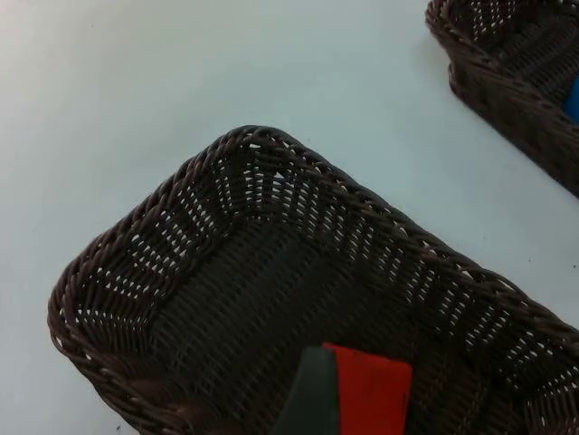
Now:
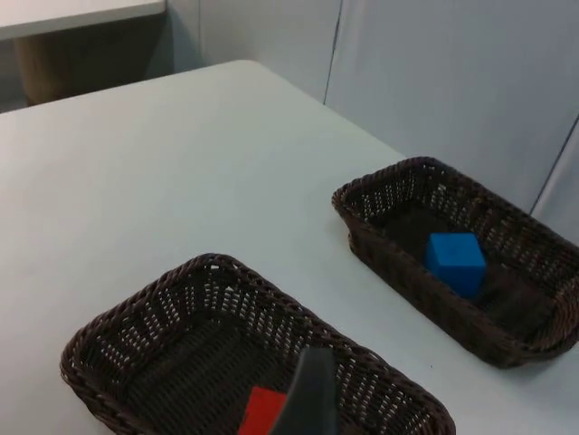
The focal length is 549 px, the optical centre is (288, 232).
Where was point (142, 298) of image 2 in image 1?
[155, 206]
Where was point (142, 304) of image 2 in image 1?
[156, 213]
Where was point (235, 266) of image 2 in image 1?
[285, 145]
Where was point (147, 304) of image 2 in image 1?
[164, 213]
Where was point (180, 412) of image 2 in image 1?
[225, 359]
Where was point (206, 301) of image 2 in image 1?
[248, 193]
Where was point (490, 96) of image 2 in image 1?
out of view
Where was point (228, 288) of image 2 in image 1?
[277, 175]
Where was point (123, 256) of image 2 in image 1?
[131, 124]
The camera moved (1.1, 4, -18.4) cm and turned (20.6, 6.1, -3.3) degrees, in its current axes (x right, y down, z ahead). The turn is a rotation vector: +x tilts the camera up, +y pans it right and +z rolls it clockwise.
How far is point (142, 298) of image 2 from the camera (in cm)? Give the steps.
In image 1: (155, 206)
Lens distortion: small
With the camera's turn undone = (155, 206) rotated by (-20.6, -6.1, 3.3) degrees = (78, 402)
Shift in y = 402 - 298 = 104 px
Pixels from centre = 402 - 232 = 170 px
Depth = (focal length · move down - pixels from centre · move ahead) / shift = (549 · 4 - 170 · (-18.4)) / 104 = (2196 - (-3128)) / 104 = 5324 / 104 = 51.2 cm
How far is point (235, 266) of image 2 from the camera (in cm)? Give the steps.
In image 1: (285, 145)
Lens distortion: small
With the camera's turn undone = (285, 145) rotated by (-20.6, -6.1, 3.3) degrees = (225, 343)
Shift in y = 343 - 266 = 77 px
Pixels from centre = 343 - 232 = 111 px
Depth = (focal length · move down - pixels from centre · move ahead) / shift = (549 · 4 - 111 · (-18.4)) / 77 = (2196 - (-2042.4)) / 77 = 4238.4 / 77 = 55.0 cm
